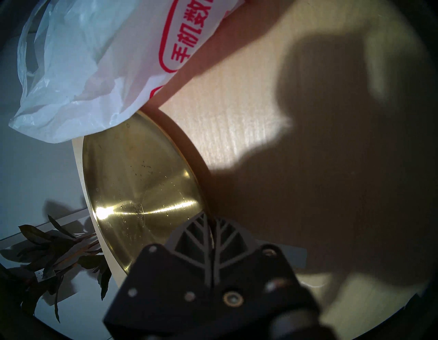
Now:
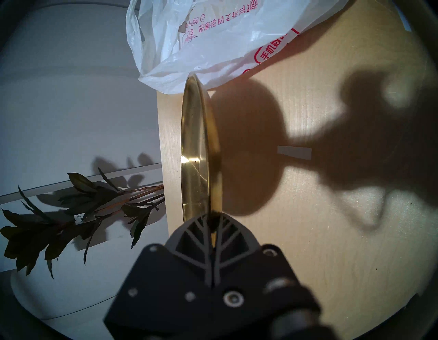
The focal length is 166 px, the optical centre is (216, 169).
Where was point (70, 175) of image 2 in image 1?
[21, 227]
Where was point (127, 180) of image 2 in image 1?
[83, 223]
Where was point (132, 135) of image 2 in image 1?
hidden
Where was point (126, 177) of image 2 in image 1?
[81, 221]
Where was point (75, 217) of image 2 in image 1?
[36, 273]
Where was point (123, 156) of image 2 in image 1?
[75, 195]
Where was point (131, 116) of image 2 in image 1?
hidden
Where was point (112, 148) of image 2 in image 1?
[62, 188]
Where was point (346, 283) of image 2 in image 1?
out of view
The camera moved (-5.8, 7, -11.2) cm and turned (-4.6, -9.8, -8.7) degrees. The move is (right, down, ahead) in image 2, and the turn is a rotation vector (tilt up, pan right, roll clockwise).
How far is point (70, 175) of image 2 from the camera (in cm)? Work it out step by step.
Match in image 1: (21, 227)
Lens distortion: too large to triangulate
Depth by eye ~ 92.1 cm
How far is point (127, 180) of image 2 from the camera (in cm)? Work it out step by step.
Match in image 1: (83, 223)
Lens distortion: too large to triangulate
Depth by eye ~ 133.8 cm
